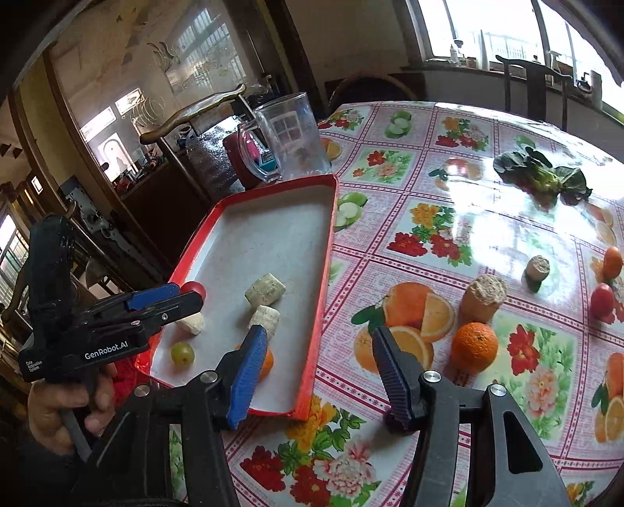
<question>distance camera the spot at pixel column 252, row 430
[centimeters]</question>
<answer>15.7</answer>
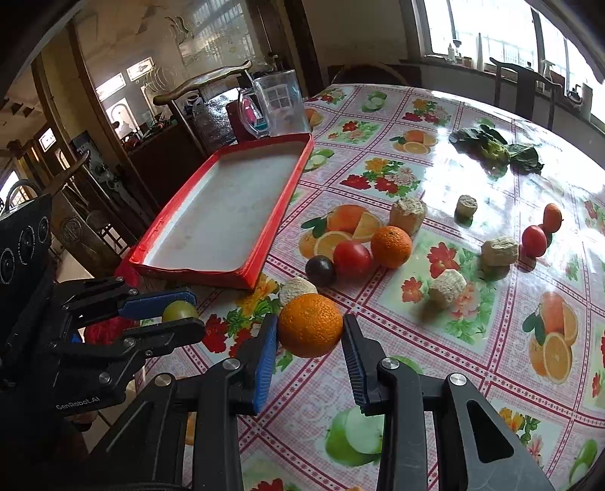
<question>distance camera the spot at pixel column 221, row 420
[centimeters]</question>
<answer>5.2</answer>
